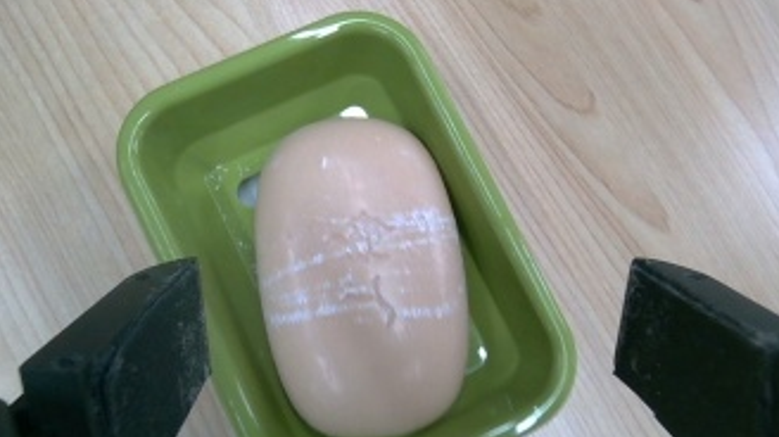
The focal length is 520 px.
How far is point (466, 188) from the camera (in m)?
0.150
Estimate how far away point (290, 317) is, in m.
0.135
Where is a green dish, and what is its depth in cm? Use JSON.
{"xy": [347, 67], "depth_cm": 16.6}
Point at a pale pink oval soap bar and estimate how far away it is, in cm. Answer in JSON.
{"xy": [362, 274], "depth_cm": 13.4}
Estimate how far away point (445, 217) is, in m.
0.141
